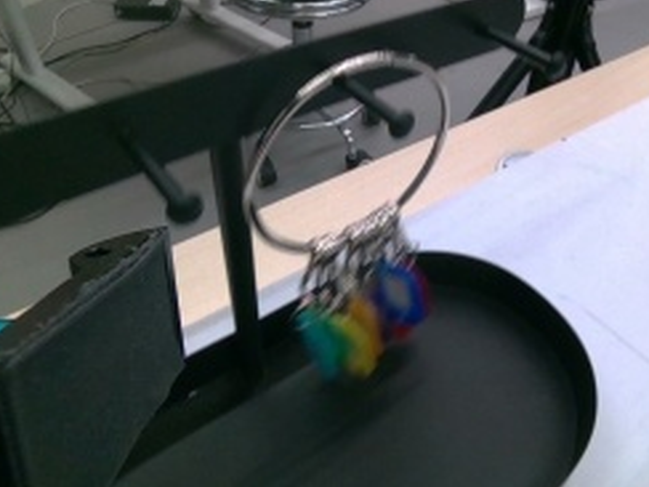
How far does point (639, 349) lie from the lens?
321 millimetres

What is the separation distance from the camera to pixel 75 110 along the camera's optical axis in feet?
0.505

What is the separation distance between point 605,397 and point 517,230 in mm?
130

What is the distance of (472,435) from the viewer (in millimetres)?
291

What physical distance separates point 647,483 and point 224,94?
0.266m

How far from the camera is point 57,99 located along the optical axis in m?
1.546

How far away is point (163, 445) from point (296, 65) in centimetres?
20.2

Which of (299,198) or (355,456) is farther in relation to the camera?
(299,198)

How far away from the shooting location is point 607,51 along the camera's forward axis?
1884mm

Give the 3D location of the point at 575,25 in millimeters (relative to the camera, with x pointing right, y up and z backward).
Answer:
(601, 523, -1297)

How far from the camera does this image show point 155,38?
1912 millimetres

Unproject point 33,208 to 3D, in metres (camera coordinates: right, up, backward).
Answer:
(-0.076, 0.009, -0.161)

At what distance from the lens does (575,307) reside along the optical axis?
343 mm

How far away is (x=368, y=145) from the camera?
4.990 feet

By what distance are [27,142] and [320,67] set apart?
0.085 metres

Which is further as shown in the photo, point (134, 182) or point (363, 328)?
point (134, 182)

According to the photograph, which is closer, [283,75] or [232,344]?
[283,75]
